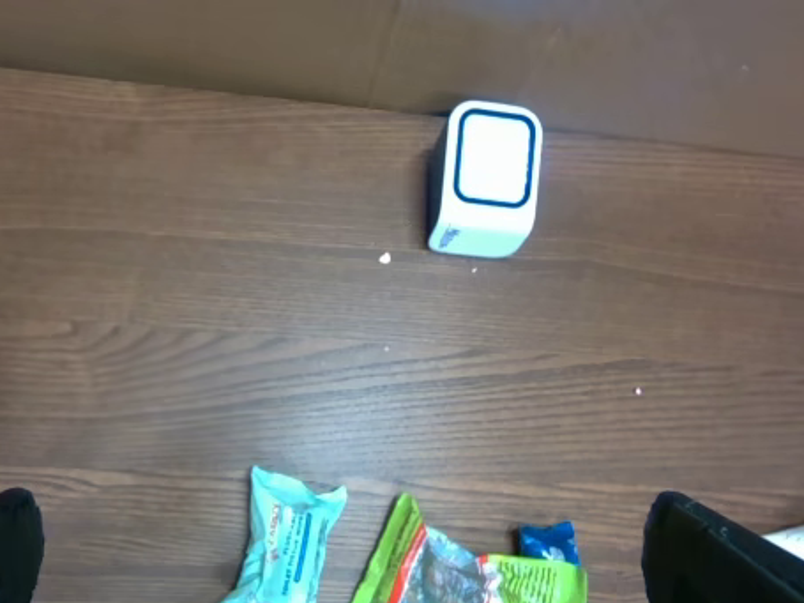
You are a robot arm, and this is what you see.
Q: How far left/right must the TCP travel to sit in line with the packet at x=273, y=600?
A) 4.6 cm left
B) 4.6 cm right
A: A) 4.6 cm left
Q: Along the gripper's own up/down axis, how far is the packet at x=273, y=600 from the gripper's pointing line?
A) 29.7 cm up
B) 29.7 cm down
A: B) 29.7 cm down
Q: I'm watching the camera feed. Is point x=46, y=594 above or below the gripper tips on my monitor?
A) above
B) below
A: B) below
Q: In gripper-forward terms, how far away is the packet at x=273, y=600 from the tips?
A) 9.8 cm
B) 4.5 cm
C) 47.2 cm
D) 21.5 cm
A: D) 21.5 cm
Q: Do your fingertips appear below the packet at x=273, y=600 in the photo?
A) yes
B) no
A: B) no
